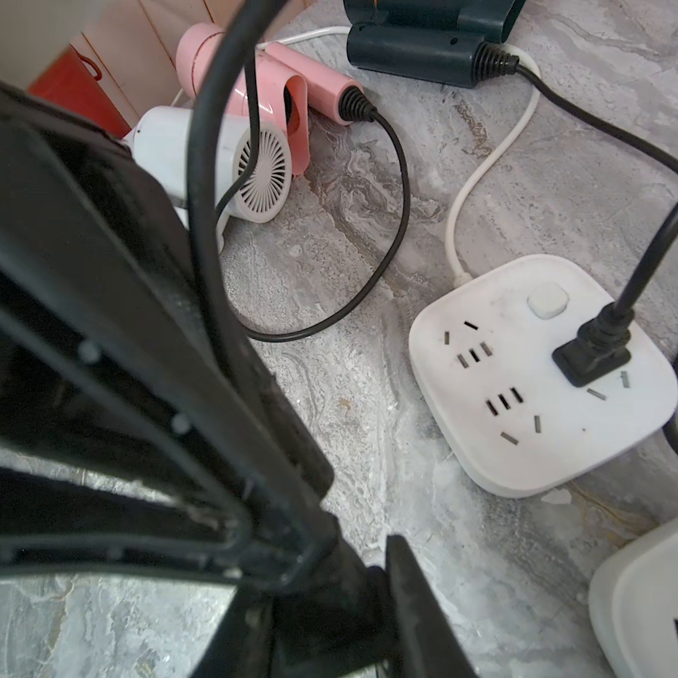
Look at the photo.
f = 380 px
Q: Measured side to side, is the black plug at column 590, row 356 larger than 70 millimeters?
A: No.
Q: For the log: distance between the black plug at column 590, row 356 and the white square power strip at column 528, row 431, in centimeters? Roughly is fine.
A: approx 4 centimeters
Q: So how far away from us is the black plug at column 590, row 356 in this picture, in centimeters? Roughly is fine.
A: About 16 centimeters from the camera.
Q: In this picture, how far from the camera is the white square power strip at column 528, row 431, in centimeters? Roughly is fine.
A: About 17 centimeters from the camera.
